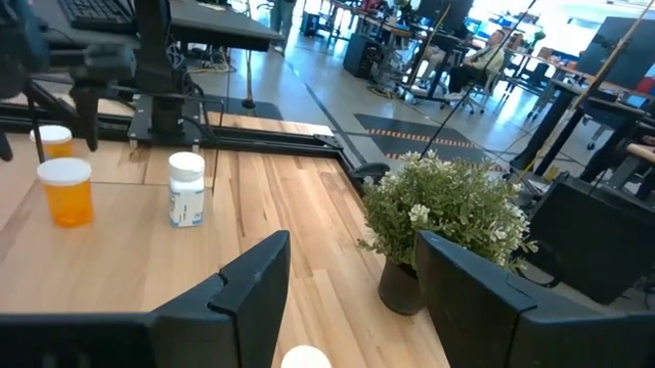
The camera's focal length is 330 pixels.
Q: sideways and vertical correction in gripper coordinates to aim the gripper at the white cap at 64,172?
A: 287 millimetres left, 51 millimetres down
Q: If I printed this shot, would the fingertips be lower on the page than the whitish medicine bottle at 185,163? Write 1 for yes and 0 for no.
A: 1
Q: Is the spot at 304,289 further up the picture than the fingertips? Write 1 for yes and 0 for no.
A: 0
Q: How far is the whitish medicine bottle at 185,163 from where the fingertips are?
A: 332 millimetres
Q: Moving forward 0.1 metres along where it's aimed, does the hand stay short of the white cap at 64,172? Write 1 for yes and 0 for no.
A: 1
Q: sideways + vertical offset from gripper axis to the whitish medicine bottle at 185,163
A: 177 millimetres left, 54 millimetres down
